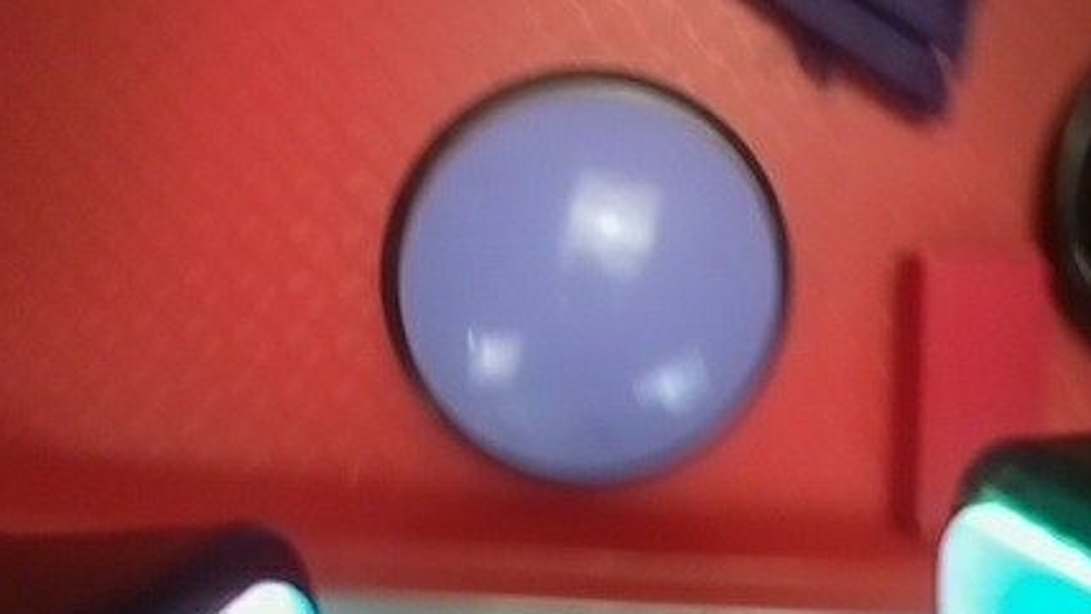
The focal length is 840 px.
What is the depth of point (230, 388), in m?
0.18
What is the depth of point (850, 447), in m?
0.19
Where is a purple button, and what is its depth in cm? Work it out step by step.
Location: (587, 312)
Opposite edges: (588, 77), (588, 480)
Apparent span = 480 − 77 = 403 px
Real span ≈ 7.6 cm
Distance = focal length × real span / apparent span = 840 × 7.6 / 403 = 15.8 cm
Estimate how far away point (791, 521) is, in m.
0.19
